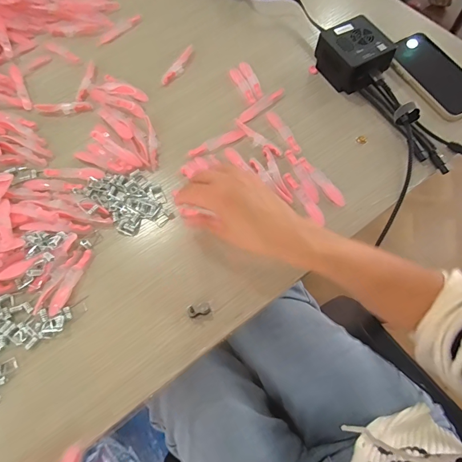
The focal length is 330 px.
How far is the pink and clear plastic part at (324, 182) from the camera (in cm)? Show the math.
Edge pixels: (300, 158), (344, 205)
Real size ≈ 7.9 cm
Apparent size = √((344 - 300)² + (205 - 158)²) = 64 px
Distance = focal length · real size / apparent size = 330 · 7.9 / 64 = 40.7 cm
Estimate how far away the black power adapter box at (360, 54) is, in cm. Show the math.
Edge pixels: (323, 76), (379, 29)
Real size ≈ 10.0 cm
Apparent size = √((379 - 323)² + (76 - 29)²) = 73 px
Distance = focal length · real size / apparent size = 330 · 10.0 / 73 = 45.2 cm
